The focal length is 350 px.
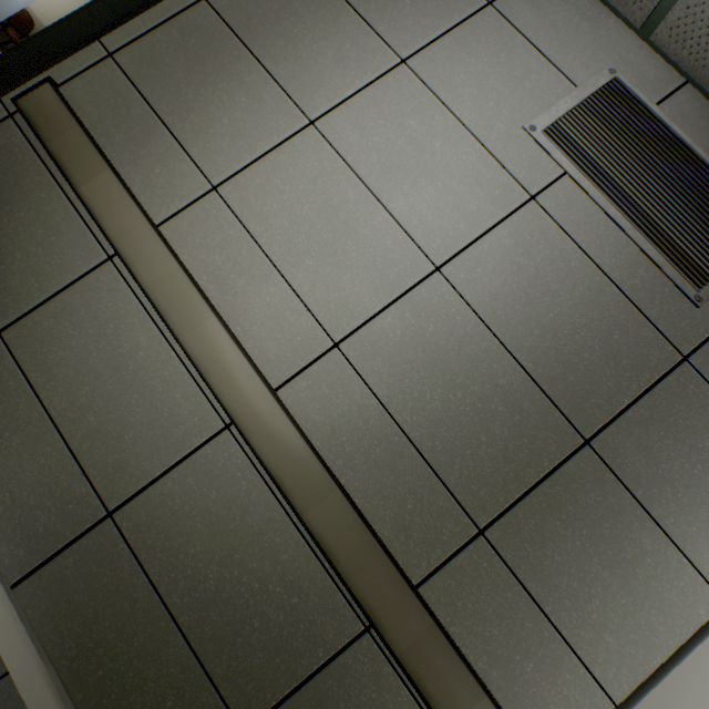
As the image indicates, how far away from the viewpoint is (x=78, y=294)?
136 centimetres

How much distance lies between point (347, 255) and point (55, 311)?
1.13 meters

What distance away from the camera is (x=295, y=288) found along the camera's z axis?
135cm

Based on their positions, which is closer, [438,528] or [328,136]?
[438,528]

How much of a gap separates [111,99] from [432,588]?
2.29 metres

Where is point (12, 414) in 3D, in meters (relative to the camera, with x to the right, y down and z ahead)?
(-1.24, 0.22, 1.29)

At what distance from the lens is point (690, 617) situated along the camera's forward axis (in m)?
1.15

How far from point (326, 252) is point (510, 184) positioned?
0.78 meters

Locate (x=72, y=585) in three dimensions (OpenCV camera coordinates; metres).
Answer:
(-0.94, 0.77, 1.19)

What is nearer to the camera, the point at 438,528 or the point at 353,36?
the point at 438,528

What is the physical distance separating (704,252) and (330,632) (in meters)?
1.92

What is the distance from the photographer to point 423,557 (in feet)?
3.90

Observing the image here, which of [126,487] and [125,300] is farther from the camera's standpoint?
[125,300]

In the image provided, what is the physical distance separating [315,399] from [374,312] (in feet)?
1.28

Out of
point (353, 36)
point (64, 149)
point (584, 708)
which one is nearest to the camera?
point (584, 708)

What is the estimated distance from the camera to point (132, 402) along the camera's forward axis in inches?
50.8

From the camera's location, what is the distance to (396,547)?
119cm

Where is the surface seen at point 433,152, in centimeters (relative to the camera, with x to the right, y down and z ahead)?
(32, -82, 145)

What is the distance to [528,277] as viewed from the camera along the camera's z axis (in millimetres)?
1350

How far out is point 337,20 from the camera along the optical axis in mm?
1561

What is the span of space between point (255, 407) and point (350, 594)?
0.68 meters

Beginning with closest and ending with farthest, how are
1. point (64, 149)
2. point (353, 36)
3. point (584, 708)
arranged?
point (584, 708)
point (64, 149)
point (353, 36)

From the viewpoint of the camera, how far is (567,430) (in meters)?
1.25
